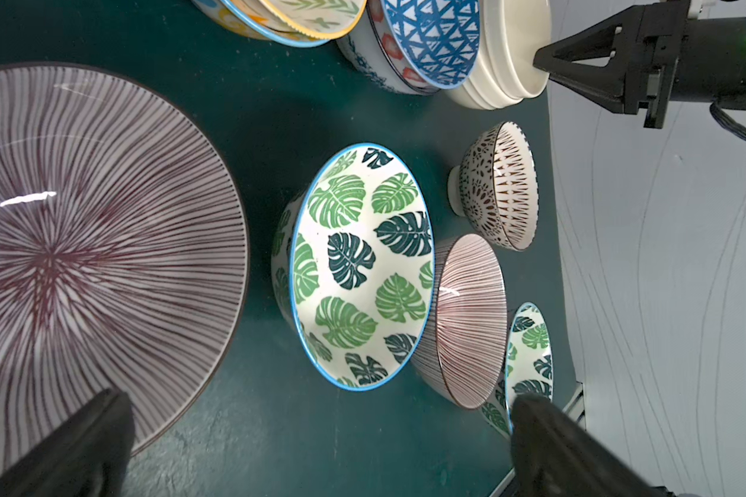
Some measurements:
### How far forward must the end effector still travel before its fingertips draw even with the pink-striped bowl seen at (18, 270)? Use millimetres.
50 millimetres

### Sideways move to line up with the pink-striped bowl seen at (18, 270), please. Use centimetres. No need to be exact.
11 centimetres left

